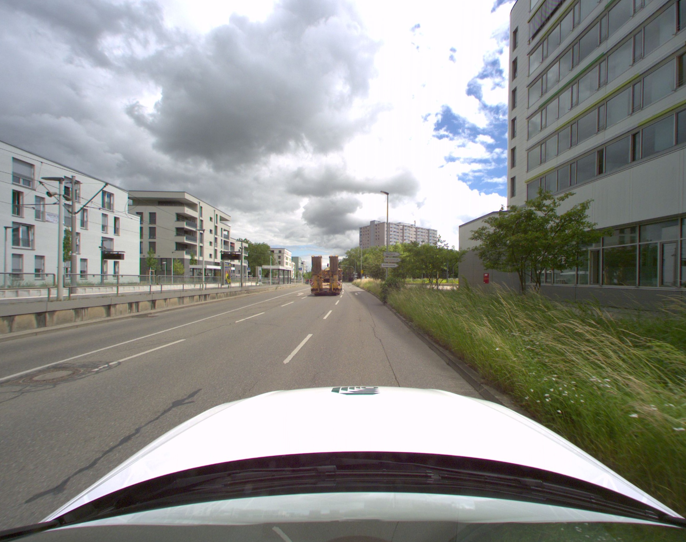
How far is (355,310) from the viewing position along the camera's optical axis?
1386 centimetres

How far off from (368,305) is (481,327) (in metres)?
11.8

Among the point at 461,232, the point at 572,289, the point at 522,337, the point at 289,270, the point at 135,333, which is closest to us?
the point at 522,337

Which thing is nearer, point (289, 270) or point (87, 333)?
point (87, 333)

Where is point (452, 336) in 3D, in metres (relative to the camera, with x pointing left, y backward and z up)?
(-2.01, -5.14, -1.19)

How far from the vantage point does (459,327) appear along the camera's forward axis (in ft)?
16.1

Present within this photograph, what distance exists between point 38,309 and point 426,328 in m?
11.3

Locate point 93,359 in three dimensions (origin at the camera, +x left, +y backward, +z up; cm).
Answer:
(494, -578, -174)

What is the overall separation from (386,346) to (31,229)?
40.5 m

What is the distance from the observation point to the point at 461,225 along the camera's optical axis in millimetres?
25174

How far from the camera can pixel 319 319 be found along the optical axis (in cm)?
1082

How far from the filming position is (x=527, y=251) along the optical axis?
8.59m

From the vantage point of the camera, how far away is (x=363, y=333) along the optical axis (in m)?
8.08

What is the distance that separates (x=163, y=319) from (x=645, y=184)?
1966 centimetres

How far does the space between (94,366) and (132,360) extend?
554 millimetres

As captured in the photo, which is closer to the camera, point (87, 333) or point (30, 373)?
point (30, 373)

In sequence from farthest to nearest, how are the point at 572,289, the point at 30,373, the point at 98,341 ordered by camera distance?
the point at 572,289 > the point at 98,341 > the point at 30,373

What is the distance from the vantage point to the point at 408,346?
6.37m

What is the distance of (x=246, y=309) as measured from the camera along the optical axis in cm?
1475

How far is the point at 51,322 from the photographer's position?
9171 millimetres

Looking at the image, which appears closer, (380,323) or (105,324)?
(380,323)

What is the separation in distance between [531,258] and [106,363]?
10.6m

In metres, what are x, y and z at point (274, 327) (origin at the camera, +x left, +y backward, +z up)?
(2.24, -9.40, -1.83)
